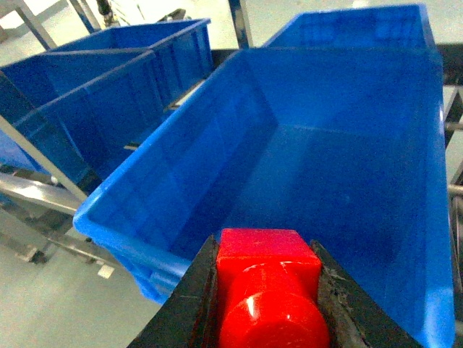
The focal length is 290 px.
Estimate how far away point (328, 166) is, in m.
0.52
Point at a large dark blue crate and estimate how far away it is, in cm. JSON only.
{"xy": [340, 167], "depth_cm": 51.7}
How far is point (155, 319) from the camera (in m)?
0.06
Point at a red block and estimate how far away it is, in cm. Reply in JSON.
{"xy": [269, 264], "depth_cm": 8.3}
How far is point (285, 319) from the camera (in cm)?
6.6
